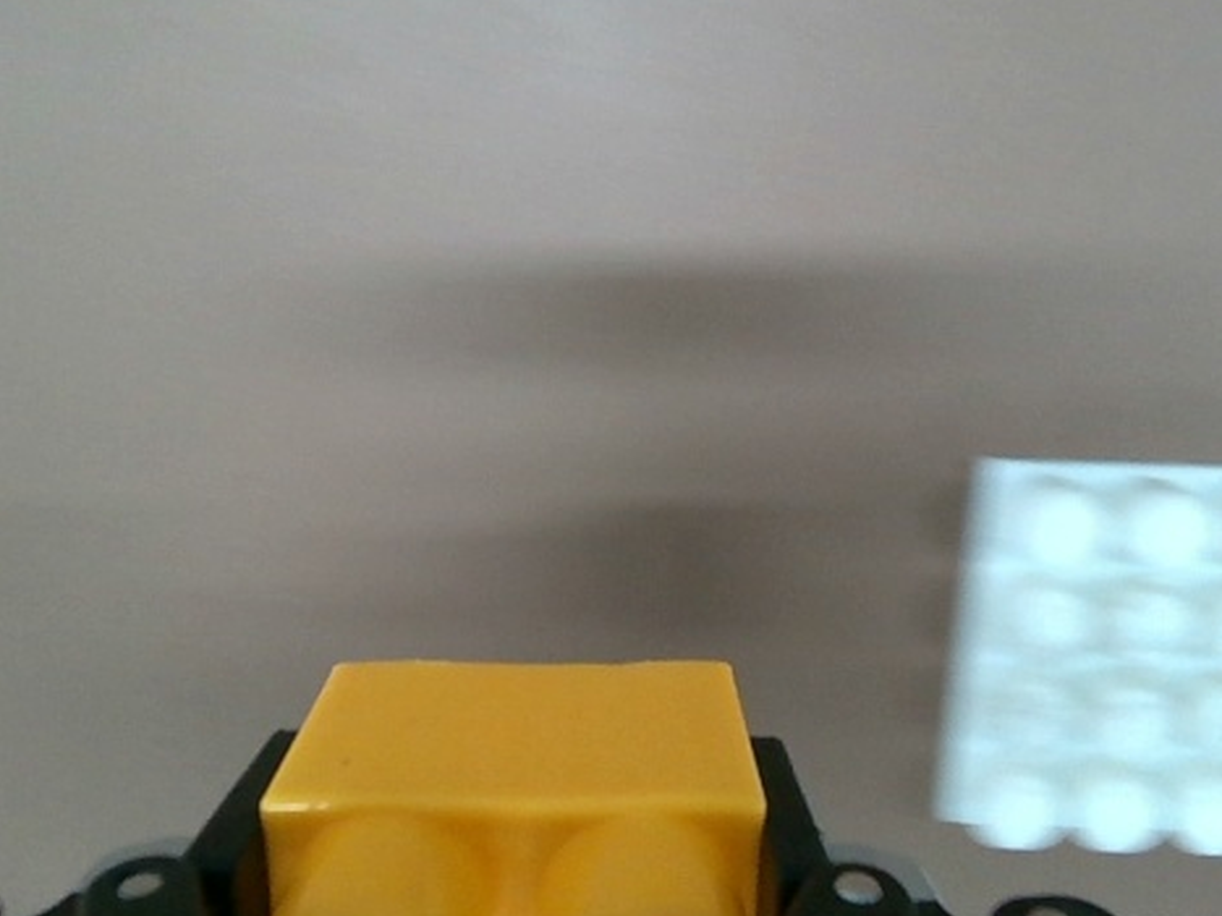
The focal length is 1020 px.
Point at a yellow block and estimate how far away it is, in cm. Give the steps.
Position in the image: (498, 836)
Endpoints: (265, 837), (760, 837)
Size in the image = 760 - 265 = 495 px
Physical size ≈ 6.2 cm
Distance = focal length · physical size / size in the image = 1020 · 6.2 / 495 = 12.8 cm
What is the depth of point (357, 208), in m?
0.298
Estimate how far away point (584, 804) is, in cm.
12.6
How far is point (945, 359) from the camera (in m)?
0.305
